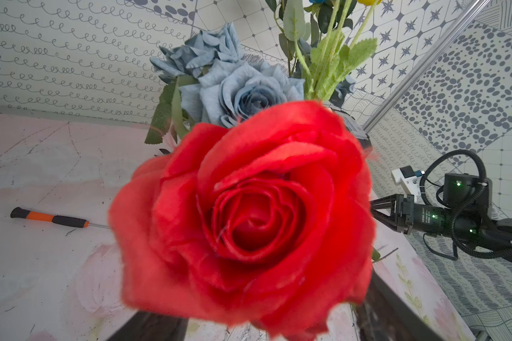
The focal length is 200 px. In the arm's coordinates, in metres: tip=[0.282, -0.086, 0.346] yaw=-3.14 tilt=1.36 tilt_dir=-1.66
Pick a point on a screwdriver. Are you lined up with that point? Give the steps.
Screwdriver: at (50, 219)
Going straight down, the gripper lands at: (273, 270)
Error right in the picture ~ -0.255 m
Error up in the picture ~ 0.147 m
Picture right, in the arm's axes = (cos(yaw), sin(yaw)) = (cos(-3.14), sin(-3.14)) = (-1.000, -0.002)
Picture up, in the arm's axes = (-sin(yaw), cos(yaw)) = (0.002, -1.000)
Move = error right * picture right + error up * picture up = -0.255 * (-1.000, -0.002) + 0.147 * (0.002, -1.000) = (0.255, -0.146) m
New position = tip + move = (0.282, -0.086) + (0.255, -0.146) = (0.537, -0.232) m
Length of the move = sqrt(0.255**2 + (-0.146)**2) = 0.294 m
Lined up (within 0.02 m)? 0.294 >= 0.02, so no
